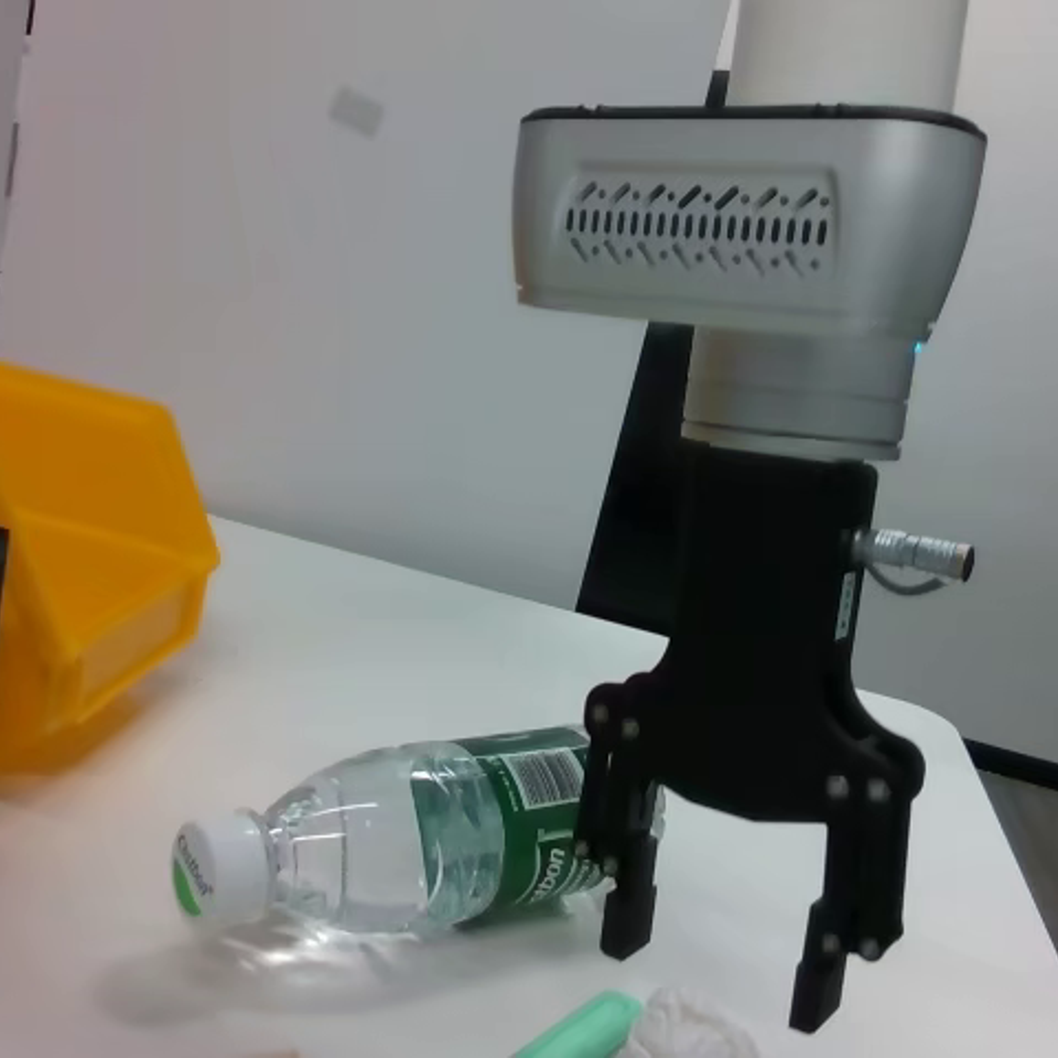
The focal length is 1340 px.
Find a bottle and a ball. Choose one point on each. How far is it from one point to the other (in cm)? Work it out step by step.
Bottle: at (397, 845), depth ≈ 41.3 cm
Ball: at (686, 1026), depth ≈ 37.6 cm
Gap across the image ≈ 9.3 cm
Depth gap = 41.3 - 37.6 = 3.7 cm
Straight-line distance = sqrt(gap across the image^2 + depth gap^2) = sqrt(9.3^2 + 3.7^2) = 10.0 cm
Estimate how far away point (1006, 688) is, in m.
2.480
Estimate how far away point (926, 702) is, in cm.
249.5
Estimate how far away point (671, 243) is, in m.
0.292
